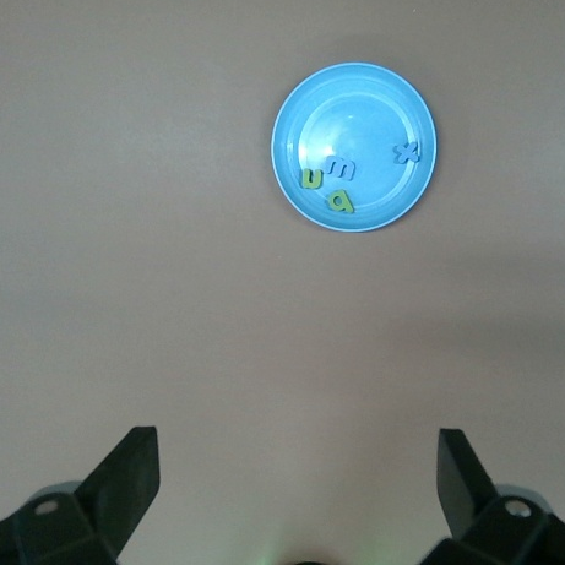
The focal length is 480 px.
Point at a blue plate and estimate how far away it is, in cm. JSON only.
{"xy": [354, 130], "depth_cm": 58.7}
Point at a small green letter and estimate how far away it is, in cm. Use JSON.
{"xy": [338, 197], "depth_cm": 59.9}
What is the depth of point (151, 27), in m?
0.59
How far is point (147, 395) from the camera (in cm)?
67.5
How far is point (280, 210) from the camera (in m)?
0.62
